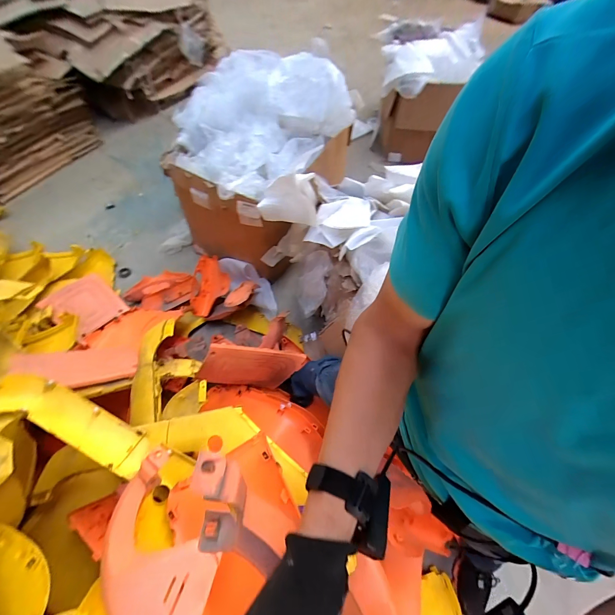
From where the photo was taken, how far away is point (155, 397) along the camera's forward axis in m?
0.881

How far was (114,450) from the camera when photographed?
2.455 feet

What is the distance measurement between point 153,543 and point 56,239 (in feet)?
6.144

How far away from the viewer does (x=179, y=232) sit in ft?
5.530

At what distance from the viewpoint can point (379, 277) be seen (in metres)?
0.825

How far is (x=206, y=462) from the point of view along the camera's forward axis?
29.4cm

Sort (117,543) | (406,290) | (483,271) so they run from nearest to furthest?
1. (483,271)
2. (406,290)
3. (117,543)

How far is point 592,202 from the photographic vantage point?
146 millimetres

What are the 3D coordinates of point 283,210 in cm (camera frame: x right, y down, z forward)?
(-8.2, -33.3, 102.4)

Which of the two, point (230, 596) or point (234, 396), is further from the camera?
point (234, 396)

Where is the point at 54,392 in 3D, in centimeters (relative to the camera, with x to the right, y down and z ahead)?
(-65.0, 22.0, 76.4)

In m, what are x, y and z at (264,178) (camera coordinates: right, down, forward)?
(-0.178, -0.534, 1.226)

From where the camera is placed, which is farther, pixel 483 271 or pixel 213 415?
pixel 213 415

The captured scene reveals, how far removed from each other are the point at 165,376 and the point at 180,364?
0.073 metres

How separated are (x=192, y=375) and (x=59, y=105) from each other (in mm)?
2297

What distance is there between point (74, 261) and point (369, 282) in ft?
5.143

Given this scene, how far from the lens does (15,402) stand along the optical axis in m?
0.730

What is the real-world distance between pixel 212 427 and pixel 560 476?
781mm

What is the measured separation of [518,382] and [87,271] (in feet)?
6.331

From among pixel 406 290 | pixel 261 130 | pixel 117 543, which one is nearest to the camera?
pixel 406 290

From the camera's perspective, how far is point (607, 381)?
0.161 m

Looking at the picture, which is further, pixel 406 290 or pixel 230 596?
pixel 230 596

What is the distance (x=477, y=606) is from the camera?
891mm
